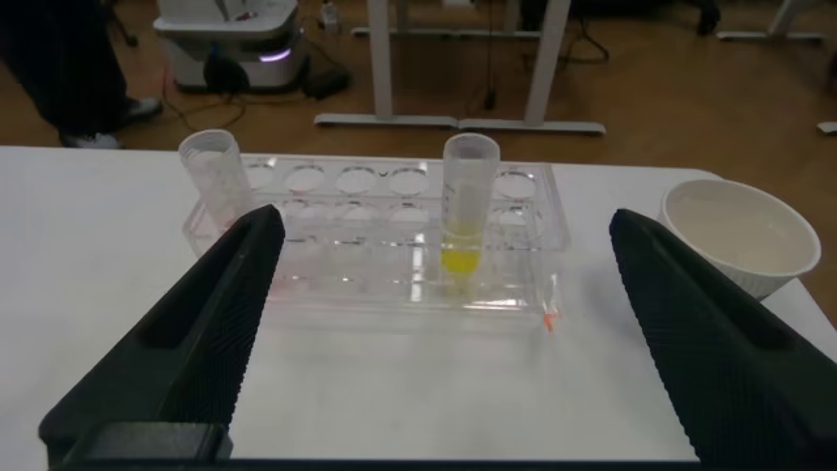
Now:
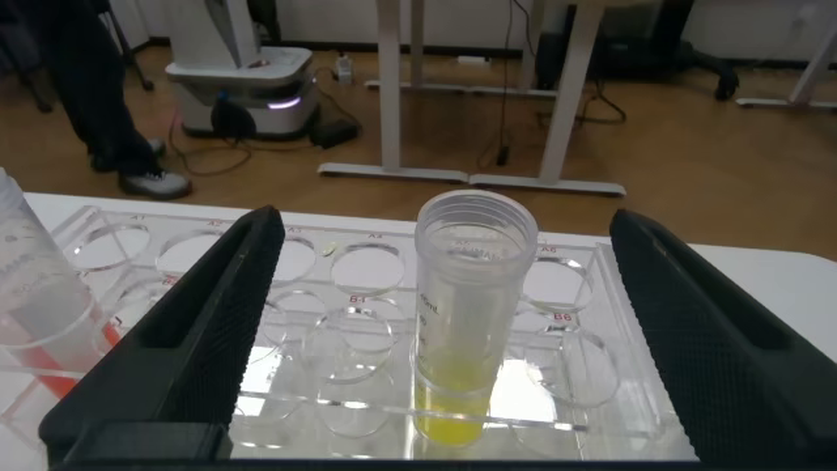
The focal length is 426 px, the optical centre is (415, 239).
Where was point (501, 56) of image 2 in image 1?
out of view
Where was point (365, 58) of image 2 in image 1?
[351, 4]
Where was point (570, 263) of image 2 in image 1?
[529, 175]
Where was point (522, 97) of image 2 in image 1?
[508, 39]
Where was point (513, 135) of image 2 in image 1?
[499, 78]
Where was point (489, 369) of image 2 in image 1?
[482, 223]
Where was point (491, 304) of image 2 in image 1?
[482, 184]
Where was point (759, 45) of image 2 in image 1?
out of view
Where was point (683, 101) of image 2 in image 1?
[665, 37]
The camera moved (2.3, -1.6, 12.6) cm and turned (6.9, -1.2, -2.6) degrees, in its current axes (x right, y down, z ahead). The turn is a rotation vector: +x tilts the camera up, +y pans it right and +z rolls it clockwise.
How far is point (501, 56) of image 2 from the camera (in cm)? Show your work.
Match in image 1: out of view, so can't triangulate
Depth by eye ≈ 291.3 cm
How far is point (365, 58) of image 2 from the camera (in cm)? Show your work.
Match in image 1: (351, 4)
Lens distortion: small
With the camera's turn undone = (351, 4) rotated by (-6.9, 1.2, 2.6) degrees = (372, 65)
Parallax in x = 372 − 365 = 7 px, too small to triangulate
Depth by eye ≈ 289.1 cm
